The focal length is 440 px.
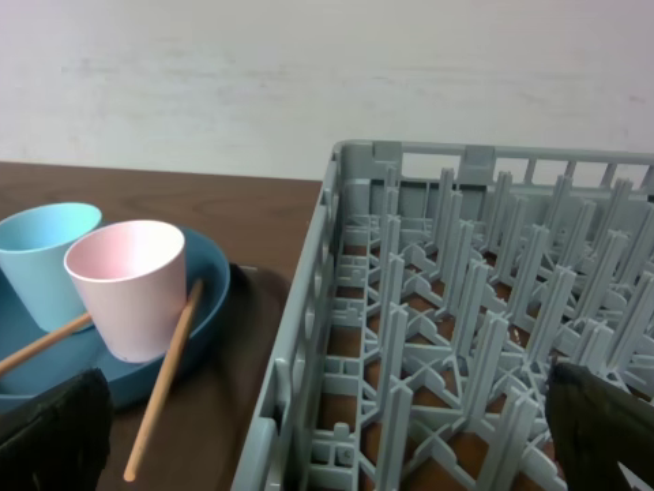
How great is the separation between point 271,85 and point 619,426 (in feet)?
1.845

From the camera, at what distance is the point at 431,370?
0.294m

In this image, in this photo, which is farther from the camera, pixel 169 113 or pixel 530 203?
pixel 169 113

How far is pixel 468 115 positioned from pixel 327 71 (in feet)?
0.606

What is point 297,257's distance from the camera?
0.455 m

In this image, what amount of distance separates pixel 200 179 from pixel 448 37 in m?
0.371

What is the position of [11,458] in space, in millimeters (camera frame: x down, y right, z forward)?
(33, -48, 66)

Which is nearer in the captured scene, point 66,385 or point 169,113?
point 66,385

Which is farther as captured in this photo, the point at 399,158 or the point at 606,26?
the point at 606,26

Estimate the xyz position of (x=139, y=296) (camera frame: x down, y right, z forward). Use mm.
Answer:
(32, -118, 277)

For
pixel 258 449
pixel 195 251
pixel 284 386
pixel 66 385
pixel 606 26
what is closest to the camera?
pixel 66 385

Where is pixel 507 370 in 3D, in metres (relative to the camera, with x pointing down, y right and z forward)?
(0.087, 0.126, 0.309)

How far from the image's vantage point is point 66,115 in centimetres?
62.4

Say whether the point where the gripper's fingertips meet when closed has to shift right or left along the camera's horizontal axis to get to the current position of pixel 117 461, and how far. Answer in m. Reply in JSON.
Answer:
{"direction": "left", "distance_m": 0.122}

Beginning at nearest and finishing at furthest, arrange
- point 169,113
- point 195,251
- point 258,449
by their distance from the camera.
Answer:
point 258,449 → point 195,251 → point 169,113

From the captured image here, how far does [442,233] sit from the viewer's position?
449 mm

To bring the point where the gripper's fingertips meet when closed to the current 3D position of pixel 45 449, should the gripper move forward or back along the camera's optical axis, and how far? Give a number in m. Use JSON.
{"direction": "back", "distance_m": 0.021}

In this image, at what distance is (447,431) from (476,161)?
28.2cm

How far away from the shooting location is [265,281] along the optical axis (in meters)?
0.414

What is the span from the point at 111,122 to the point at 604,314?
25.09 inches

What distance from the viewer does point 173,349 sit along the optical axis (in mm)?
254

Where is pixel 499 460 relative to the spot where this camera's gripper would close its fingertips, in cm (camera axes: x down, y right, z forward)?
(7.2, 8.7, 12.5)

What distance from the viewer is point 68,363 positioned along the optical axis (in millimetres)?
318

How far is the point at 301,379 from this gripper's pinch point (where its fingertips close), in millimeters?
138

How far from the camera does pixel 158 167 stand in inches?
25.54

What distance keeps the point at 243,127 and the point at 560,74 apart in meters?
0.401

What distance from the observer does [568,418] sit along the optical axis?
84 millimetres
